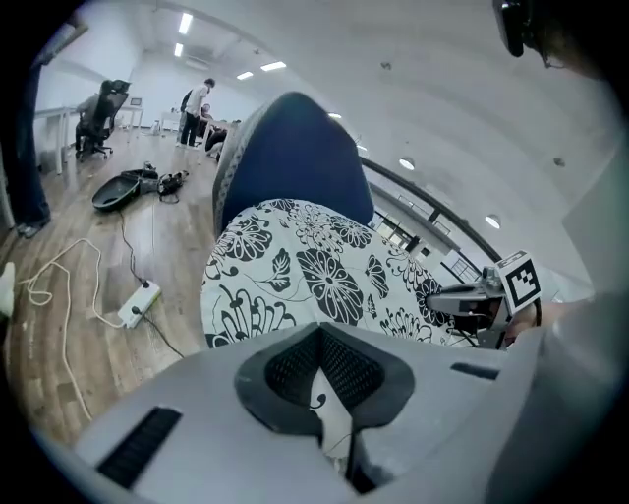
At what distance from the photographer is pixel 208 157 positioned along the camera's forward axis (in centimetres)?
245.5

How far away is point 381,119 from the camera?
137.89 inches

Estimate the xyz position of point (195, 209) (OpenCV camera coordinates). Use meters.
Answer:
(-1.044, -0.363, 1.057)

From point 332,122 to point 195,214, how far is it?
4.140 ft

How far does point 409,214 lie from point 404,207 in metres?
0.035

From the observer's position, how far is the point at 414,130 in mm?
3386

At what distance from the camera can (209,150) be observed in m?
2.507

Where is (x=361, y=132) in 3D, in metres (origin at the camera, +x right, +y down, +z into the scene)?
(1.425, -3.689, 3.782)

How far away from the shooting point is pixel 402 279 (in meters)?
0.225

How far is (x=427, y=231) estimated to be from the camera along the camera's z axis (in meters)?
0.513

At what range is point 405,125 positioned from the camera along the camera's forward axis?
11.229 ft

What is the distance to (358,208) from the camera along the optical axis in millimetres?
440

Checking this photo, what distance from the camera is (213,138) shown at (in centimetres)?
240.3

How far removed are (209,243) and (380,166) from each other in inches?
65.82

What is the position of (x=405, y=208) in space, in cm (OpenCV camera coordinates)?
(37.3, -17.7, 54.7)
